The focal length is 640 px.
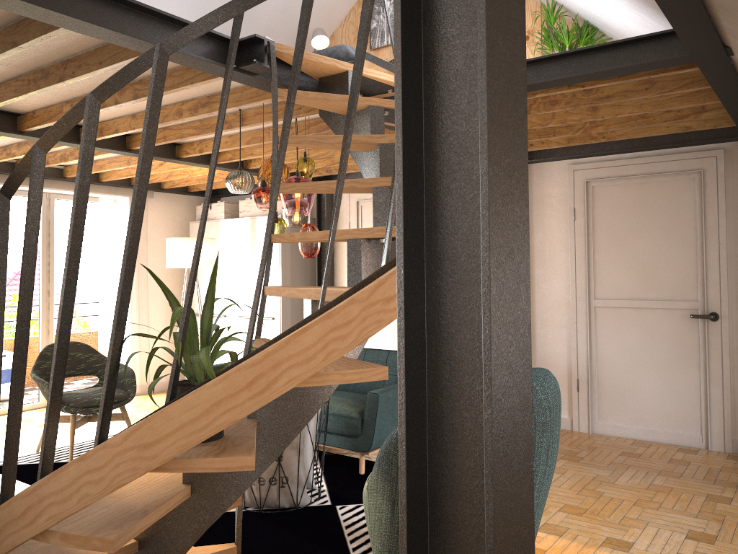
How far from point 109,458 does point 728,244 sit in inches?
185

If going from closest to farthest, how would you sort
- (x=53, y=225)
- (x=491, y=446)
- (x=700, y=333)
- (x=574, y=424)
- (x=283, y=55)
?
(x=491, y=446) → (x=283, y=55) → (x=700, y=333) → (x=574, y=424) → (x=53, y=225)

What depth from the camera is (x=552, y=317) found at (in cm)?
566

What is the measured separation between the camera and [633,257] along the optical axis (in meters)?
5.27

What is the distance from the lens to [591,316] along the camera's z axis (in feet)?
17.9

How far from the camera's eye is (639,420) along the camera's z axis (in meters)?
5.21

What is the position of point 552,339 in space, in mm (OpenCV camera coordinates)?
(1625, 793, 5656)

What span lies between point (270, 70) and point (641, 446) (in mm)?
4077

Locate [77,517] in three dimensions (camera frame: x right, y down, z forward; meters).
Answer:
(-0.89, 0.82, 1.96)

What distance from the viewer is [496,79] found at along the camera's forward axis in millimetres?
819

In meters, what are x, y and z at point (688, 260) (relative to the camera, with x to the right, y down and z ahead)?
(2.51, 0.08, 5.02)

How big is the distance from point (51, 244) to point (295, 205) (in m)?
3.99

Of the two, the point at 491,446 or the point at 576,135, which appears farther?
the point at 576,135

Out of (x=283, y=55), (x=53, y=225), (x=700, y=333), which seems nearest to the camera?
(x=283, y=55)

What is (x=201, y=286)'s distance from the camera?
297 inches

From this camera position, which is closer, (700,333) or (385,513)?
(385,513)

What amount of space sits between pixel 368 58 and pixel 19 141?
3248 mm

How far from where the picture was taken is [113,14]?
8.42ft

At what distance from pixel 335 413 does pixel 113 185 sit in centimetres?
401

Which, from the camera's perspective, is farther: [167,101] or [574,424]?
[574,424]

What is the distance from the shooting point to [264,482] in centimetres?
370

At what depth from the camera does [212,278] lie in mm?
1978

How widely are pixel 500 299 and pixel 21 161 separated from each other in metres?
1.77
